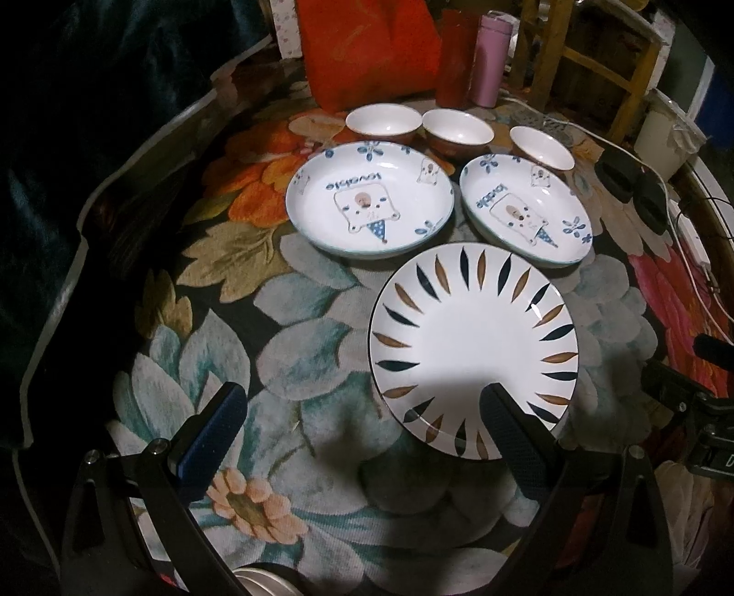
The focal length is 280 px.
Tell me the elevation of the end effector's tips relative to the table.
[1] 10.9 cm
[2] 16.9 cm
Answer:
[1]
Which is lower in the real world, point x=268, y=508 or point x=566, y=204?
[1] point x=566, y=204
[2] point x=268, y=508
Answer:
[2]
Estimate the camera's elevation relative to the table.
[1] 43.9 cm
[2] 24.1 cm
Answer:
[2]
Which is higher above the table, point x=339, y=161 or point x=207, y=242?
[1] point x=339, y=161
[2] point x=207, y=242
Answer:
[1]
